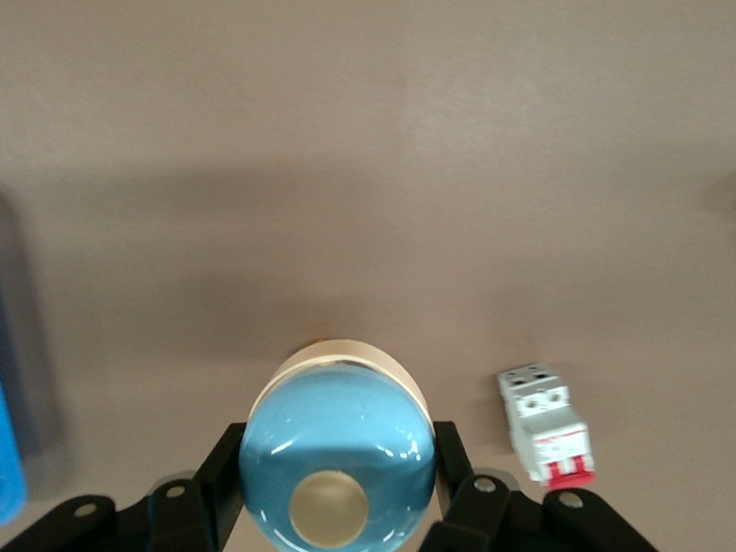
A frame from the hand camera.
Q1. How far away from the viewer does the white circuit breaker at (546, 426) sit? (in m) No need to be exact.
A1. approx. 0.31 m

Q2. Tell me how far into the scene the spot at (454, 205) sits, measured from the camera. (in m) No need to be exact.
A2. approx. 0.32 m

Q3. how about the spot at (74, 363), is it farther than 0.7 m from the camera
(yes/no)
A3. no

